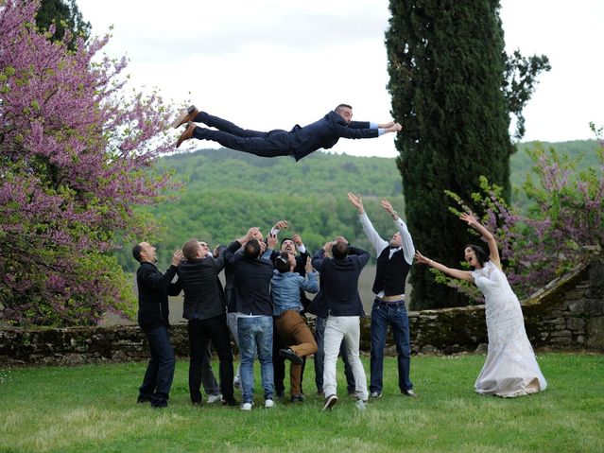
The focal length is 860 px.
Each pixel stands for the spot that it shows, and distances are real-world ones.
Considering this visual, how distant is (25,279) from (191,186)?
162 feet

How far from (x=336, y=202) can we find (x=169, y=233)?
14.1 m

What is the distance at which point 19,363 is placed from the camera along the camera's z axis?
51.4 ft

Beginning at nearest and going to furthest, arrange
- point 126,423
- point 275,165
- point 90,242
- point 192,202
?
1. point 126,423
2. point 90,242
3. point 192,202
4. point 275,165

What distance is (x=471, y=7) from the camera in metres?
19.6

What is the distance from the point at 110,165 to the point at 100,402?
5665 mm

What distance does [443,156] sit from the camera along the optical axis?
19.7 meters

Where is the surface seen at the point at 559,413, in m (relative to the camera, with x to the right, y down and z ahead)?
(2.76, 2.01, 9.23)

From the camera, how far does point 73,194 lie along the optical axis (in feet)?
48.8

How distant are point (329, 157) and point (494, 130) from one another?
54700 millimetres

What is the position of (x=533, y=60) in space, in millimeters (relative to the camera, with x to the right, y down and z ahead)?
(5811, -4151, 21624)

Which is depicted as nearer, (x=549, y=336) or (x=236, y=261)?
(x=236, y=261)

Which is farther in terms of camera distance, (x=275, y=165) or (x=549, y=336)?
(x=275, y=165)

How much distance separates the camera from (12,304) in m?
15.0

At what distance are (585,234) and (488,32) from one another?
5953mm

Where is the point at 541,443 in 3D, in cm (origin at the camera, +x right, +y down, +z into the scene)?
(223, 202, 804)

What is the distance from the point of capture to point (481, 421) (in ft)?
29.5

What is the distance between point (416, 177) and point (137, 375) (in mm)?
8753

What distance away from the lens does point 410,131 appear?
66.6 ft

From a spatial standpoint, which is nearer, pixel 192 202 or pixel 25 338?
pixel 25 338

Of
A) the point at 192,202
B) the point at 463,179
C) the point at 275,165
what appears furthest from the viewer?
the point at 275,165

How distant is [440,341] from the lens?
1546 centimetres

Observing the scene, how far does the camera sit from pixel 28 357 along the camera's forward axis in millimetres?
15673
